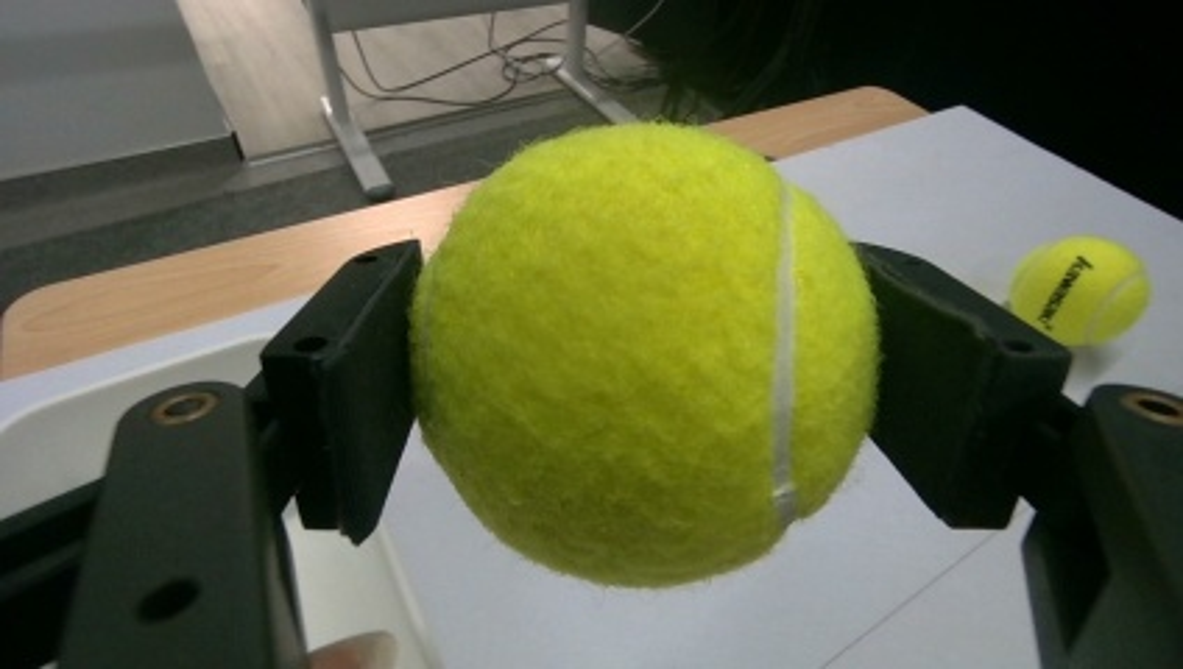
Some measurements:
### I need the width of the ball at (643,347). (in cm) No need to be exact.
7

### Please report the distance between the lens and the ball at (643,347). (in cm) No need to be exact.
7

